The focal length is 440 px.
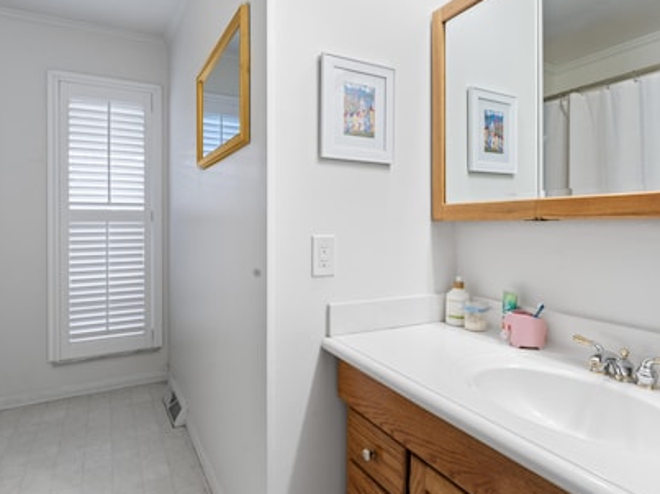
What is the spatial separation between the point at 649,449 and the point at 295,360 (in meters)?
0.86

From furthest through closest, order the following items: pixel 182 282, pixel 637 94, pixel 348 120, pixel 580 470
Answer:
pixel 182 282 → pixel 348 120 → pixel 637 94 → pixel 580 470

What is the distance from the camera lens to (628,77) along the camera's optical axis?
981 millimetres

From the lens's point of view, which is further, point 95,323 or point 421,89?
point 95,323

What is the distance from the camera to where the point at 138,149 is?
125 inches

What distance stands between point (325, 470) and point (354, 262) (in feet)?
2.07

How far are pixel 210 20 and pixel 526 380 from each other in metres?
1.95

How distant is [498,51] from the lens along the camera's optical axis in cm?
129

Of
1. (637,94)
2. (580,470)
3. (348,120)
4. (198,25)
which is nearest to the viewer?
(580,470)

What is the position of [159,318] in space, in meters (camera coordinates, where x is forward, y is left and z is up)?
(3.30, 1.22, -0.51)

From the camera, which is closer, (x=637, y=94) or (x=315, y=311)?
(x=637, y=94)

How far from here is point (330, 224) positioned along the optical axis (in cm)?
133

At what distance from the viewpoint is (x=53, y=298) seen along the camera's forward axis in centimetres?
304

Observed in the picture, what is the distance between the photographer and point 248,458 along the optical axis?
1.49 meters

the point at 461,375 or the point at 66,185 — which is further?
the point at 66,185

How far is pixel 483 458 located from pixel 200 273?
1.72m

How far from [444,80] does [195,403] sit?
1.99 metres

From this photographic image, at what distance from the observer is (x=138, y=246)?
10.6 feet

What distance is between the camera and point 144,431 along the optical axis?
2.58 metres

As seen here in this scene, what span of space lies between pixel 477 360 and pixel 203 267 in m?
1.44

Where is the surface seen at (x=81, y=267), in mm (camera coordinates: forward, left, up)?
(3087, 1664, -127)

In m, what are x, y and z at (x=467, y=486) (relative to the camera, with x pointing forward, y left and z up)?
(0.83, -0.26, -0.45)

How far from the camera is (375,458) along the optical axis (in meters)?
1.16
